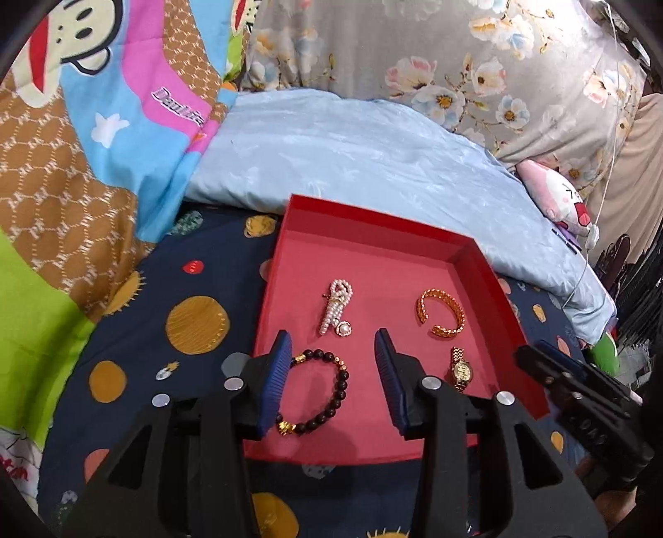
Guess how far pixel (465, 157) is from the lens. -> about 30.5 inches
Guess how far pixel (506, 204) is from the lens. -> about 22.1 inches
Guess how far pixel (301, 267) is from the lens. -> about 10.0 inches
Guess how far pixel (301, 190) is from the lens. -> about 11.4 inches
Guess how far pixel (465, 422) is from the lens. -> about 2.1 inches
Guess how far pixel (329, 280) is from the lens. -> about 9.9 inches
